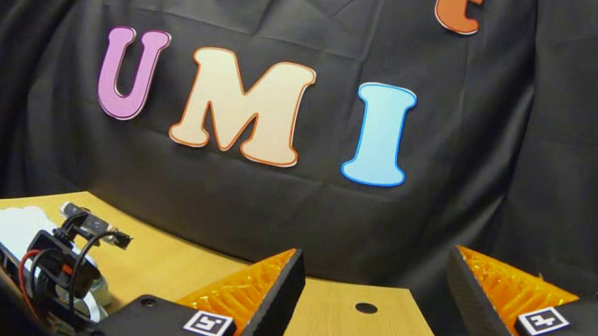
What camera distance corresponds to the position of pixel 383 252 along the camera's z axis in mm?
742

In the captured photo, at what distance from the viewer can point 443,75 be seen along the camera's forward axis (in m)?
0.704

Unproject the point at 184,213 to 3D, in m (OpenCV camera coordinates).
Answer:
(-0.325, 0.153, 0.762)

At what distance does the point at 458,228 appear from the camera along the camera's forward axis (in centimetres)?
75.3

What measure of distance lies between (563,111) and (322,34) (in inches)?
30.12

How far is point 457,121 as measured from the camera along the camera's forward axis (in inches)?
27.42

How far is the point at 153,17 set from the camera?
72.8 centimetres

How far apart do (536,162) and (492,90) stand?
29.4cm

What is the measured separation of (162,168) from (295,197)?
37.4 centimetres

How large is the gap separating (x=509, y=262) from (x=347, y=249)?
19.25 inches

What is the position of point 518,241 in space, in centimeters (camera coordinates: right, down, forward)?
(61.2, 28.4, 65.2)

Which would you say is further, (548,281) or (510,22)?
(510,22)

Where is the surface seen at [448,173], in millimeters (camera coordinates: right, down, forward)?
(400, 27, 710)

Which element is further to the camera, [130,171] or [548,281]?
[130,171]

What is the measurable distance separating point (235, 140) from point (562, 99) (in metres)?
0.954

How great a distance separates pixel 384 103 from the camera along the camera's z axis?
2.322ft

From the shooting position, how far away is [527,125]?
710 millimetres

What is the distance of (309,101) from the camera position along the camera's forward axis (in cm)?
71.5

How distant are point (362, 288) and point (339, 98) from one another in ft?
1.953

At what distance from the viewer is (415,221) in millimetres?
726
